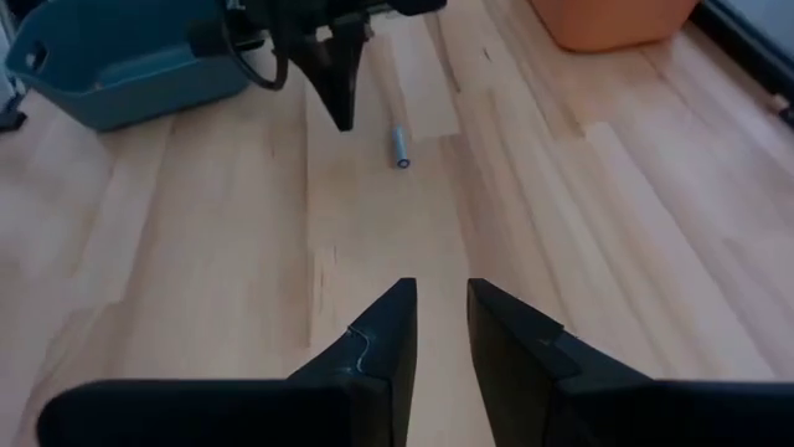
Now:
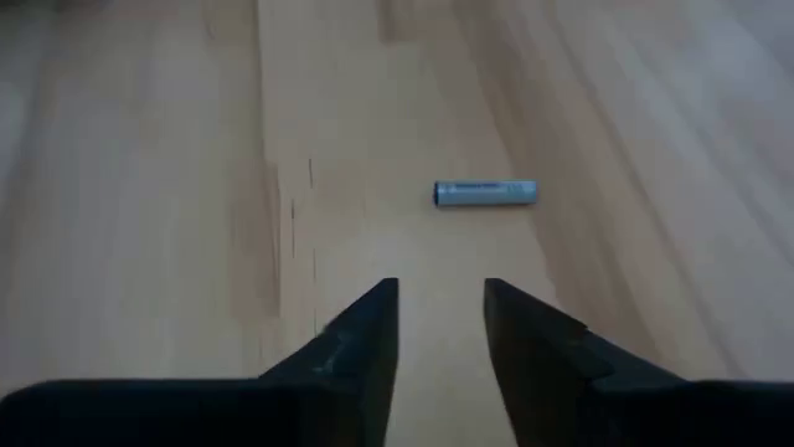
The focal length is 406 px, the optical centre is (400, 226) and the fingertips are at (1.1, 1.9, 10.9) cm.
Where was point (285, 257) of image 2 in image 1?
[316, 311]
